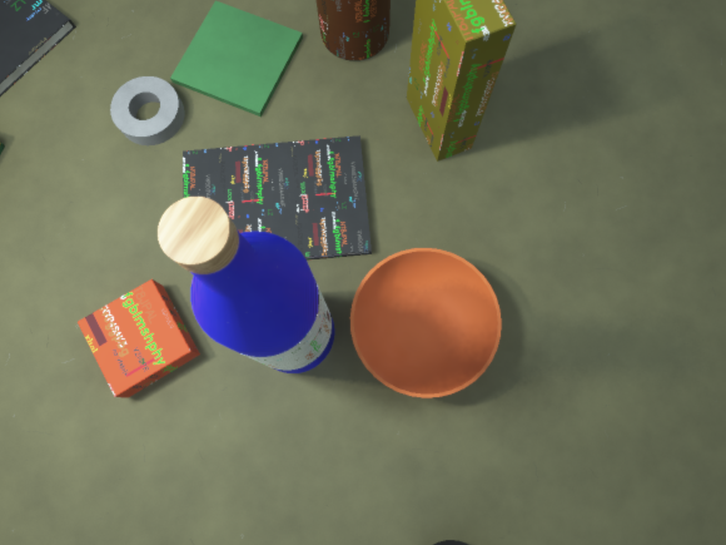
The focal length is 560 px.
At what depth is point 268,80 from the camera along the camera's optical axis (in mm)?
586

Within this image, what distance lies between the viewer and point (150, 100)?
0.589m

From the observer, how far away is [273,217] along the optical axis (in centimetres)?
54.4

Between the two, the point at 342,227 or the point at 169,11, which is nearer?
the point at 342,227

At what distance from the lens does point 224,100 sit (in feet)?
1.917

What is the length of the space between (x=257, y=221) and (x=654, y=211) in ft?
1.287

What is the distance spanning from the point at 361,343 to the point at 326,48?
1.072 feet

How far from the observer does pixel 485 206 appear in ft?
1.820

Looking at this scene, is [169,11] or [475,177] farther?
[169,11]

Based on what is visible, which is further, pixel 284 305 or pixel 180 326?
pixel 180 326

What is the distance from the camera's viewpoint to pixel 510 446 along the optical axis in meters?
0.498

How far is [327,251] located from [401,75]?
21.1 centimetres

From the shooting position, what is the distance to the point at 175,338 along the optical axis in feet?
1.641

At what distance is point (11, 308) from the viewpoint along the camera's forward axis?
539mm

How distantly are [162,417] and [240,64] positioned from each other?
363 mm

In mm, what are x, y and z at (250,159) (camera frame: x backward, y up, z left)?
(-560, 112, 112)

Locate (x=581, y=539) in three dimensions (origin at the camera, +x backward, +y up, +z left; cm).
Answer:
(-47.8, -23.0, -18.8)
